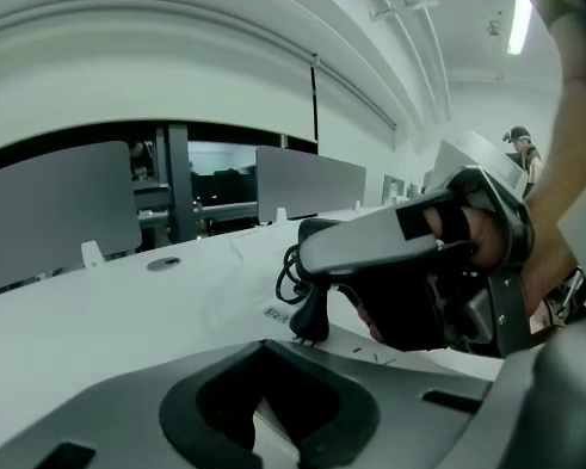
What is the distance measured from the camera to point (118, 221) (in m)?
0.271

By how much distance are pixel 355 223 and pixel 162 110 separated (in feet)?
2.537

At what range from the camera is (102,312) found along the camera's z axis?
136mm

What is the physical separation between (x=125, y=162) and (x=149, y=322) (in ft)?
1.087

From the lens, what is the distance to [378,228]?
0.304 feet

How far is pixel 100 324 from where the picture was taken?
0.392ft

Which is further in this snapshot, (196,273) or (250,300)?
(196,273)

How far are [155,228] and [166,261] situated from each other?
471mm

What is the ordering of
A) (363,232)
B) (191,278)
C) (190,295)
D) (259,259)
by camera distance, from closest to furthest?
(363,232), (190,295), (191,278), (259,259)

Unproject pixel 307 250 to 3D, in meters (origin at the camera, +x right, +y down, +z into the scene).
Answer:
(0.008, 0.009, 0.104)

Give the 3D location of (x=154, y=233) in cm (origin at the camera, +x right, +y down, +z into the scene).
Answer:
(-58.0, -1.8, 62.5)

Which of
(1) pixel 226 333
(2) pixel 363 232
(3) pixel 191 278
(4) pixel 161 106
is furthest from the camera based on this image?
(4) pixel 161 106

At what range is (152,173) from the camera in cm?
58.4

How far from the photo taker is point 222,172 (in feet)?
2.553

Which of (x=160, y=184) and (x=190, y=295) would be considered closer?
(x=190, y=295)

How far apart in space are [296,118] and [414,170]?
2328 millimetres

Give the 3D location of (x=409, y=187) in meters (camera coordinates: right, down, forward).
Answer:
(1.590, -0.646, 2.302)

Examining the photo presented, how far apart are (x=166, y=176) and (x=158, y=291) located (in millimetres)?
587

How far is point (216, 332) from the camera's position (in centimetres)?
14.9

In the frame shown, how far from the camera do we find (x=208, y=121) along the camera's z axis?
62.5 cm

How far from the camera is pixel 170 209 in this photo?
25.02 inches

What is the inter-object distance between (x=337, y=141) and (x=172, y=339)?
1458 mm

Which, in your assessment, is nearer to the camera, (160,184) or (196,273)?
(196,273)
